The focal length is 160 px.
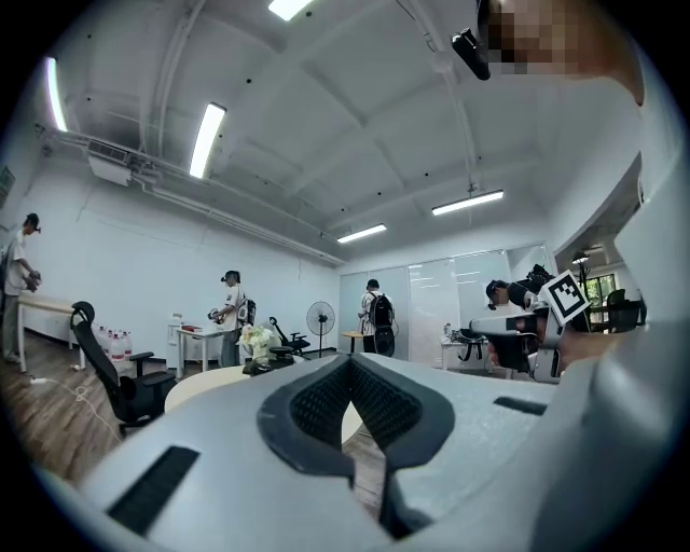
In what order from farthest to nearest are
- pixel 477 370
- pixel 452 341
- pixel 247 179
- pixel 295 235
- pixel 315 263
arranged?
pixel 315 263 → pixel 295 235 → pixel 247 179 → pixel 477 370 → pixel 452 341

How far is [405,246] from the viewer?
4.05 metres

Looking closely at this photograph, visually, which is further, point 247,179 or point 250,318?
point 247,179

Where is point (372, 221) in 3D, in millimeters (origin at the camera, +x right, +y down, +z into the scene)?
(731, -1455, 4352)

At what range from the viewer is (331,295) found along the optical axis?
504.0 cm

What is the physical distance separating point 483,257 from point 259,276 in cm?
496.9

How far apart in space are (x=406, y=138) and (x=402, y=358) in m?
4.46

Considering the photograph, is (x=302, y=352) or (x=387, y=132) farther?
(x=302, y=352)

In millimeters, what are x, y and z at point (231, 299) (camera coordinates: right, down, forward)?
(-1658, 365, 2056)

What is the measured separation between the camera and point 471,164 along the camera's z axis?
2221mm

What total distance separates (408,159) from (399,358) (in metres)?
4.26

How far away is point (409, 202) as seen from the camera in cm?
348.4

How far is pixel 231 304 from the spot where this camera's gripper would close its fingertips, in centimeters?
253.5

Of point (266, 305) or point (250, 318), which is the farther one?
point (266, 305)

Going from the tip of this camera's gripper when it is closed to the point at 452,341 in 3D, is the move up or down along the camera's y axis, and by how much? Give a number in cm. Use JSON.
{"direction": "down", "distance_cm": 93.3}

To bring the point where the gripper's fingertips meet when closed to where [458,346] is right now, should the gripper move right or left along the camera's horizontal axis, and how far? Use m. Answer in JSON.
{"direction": "right", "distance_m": 1.522}

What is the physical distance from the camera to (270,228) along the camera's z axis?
3.73m

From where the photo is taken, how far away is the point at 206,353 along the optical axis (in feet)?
5.54

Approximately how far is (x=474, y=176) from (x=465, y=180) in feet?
0.79

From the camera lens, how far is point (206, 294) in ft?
8.28

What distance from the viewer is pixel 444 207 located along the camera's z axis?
94.59 inches

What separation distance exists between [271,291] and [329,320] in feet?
5.04

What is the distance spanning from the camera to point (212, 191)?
8.695 ft

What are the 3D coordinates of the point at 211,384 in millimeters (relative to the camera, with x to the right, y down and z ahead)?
(-724, 597, 627)

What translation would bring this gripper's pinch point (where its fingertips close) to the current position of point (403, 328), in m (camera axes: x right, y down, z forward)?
(1.363, 1.242, 3.534)

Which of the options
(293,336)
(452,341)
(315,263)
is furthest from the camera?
(315,263)

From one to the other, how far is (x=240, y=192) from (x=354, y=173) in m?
2.12
